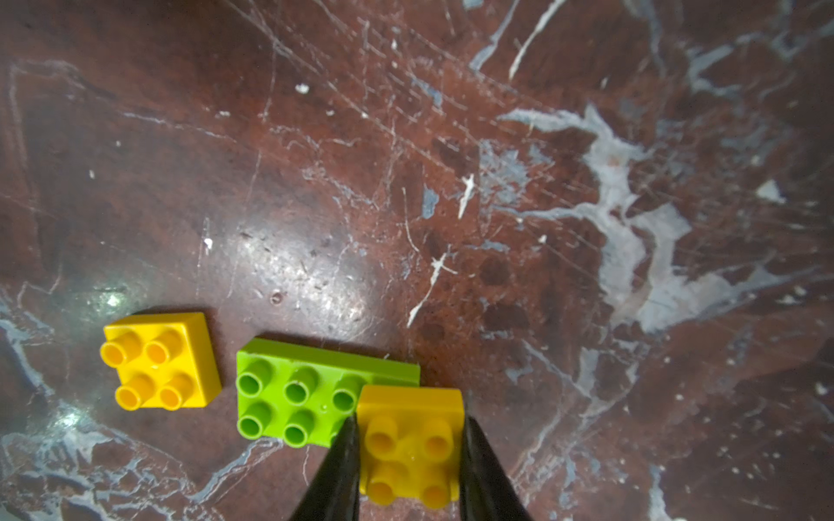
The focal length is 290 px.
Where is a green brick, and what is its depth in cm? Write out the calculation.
Pixel: (299, 386)
Edge pixels: (315, 444), (331, 351)
Apparent size = sqrt((331 - 315)^2 + (444 - 351)^2) = 94 px
True size: about 3.2 cm
Depth = focal length * true size / apparent size = 290 * 3.2 / 94 = 9.9 cm
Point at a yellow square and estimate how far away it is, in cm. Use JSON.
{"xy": [157, 348], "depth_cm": 10.0}
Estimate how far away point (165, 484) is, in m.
0.132
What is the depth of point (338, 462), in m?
0.073
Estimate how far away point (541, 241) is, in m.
0.093
